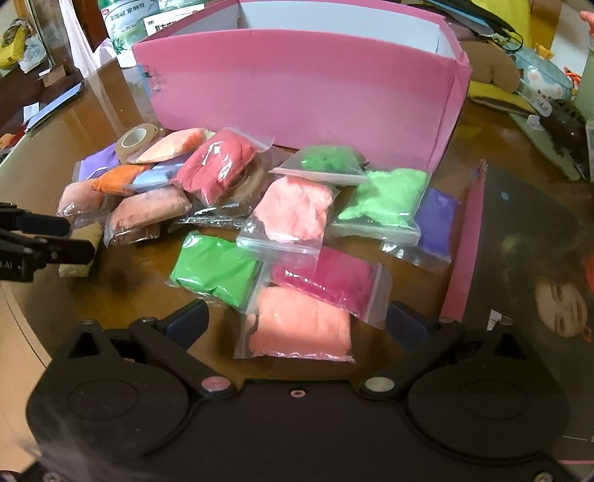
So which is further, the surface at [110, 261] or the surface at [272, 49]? surface at [110, 261]
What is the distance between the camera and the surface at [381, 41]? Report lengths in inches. 5.1
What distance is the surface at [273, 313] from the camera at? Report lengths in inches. 5.9
